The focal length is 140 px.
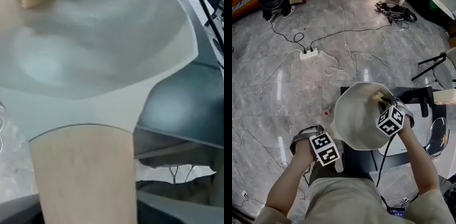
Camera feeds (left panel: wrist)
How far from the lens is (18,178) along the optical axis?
728mm

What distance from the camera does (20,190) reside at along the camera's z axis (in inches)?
27.83

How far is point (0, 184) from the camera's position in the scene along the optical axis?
0.67 meters

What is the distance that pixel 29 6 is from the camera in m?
0.17

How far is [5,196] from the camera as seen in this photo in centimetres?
65.9

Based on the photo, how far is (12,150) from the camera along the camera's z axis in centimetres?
77.6

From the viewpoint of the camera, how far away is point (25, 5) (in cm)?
16.4
